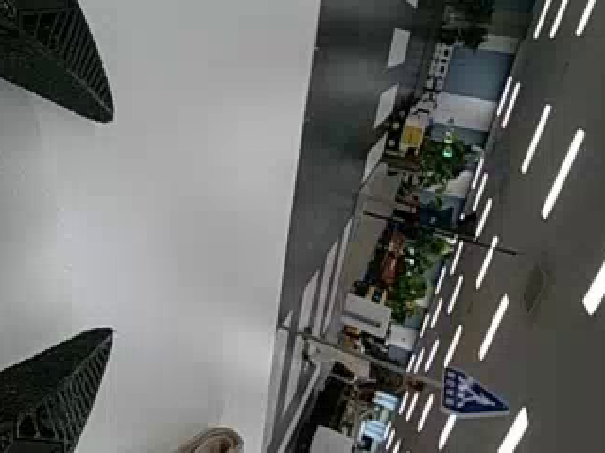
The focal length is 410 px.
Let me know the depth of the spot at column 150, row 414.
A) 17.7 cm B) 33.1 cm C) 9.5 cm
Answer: B) 33.1 cm
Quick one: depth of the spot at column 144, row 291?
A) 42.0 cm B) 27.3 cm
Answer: B) 27.3 cm
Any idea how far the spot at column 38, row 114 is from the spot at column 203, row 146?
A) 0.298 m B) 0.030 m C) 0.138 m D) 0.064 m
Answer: C) 0.138 m
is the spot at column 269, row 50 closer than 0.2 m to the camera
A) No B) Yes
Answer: A) No
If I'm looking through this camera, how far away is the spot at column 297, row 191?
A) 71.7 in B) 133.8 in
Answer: B) 133.8 in
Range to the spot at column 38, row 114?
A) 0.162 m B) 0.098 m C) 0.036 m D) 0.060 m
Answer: A) 0.162 m
